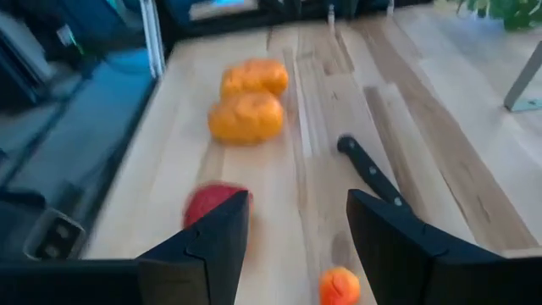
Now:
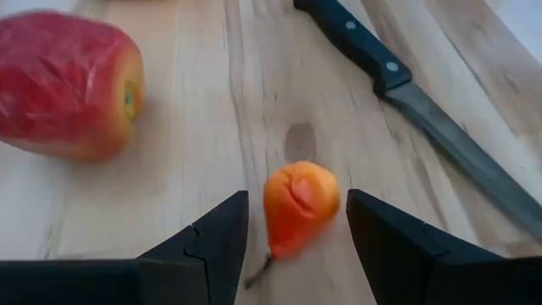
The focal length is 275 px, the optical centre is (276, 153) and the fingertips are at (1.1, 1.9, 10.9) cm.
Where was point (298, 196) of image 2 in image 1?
[337, 288]
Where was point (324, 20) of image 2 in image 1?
[356, 164]
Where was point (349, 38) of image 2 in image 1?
[371, 179]
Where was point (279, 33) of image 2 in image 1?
[328, 170]
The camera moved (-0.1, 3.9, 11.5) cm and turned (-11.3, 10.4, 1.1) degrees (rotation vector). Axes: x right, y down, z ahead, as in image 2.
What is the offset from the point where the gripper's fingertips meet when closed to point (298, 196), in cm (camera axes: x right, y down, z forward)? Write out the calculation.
Match in image 1: (337, 288)
Lens distortion: small
Corrected for the turn = (337, 288) rotated by (11.3, -10.4, -1.1) degrees = (285, 223)
Disparity in y = 223 - 196 = 27 px
Pixels from centre = 223 - 153 = 70 px
Depth = (focal length * move down - pixels from centre * move ahead) / disparity = (275 * 3.9 - 70 * 11.5) / 27 = (1072.5 - 805) / 27 = 267.5 / 27 = 9.9 cm
Right of the camera = (x - centre x) * depth / focal length = (298 - 276) * 9.9 / 275 = 0.8 cm
Down from the camera = (y - centre y) * depth / focal length = (196 - 153) * 9.9 / 275 = 1.5 cm
Offset = (right, down, depth) - fingertips = (0.8, 1.5, 9.9) - (1.1, 1.9, 10.9) = (-0.3, -0.4, -1.0) cm
Between the fingers? yes
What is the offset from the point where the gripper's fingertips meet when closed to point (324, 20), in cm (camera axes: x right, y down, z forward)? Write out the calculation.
Match in image 1: (356, 164)
Lens distortion: small
Corrected for the turn = (356, 164) rotated by (11.3, -10.4, -1.1) degrees = (304, 109)
Disparity in y = 109 - 20 = 89 px
Pixels from centre = 109 - 153 = -44 px
Depth = (focal length * move down - pixels from centre * move ahead) / disparity = (275 * 3.9 - (-44) * 11.5) / 89 = (1072.5 - (-506)) / 89 = 1578.5 / 89 = 17.7 cm
Right of the camera = (x - centre x) * depth / focal length = (324 - 276) * 17.7 / 275 = 3.1 cm
Down from the camera = (y - centre y) * depth / focal length = (20 - 153) * 17.7 / 275 = -8.6 cm
Offset = (right, down, depth) - fingertips = (3.1, -8.6, 17.7) - (1.1, 1.9, 10.9) = (2.0, -10.5, 6.8) cm
Between the fingers? no
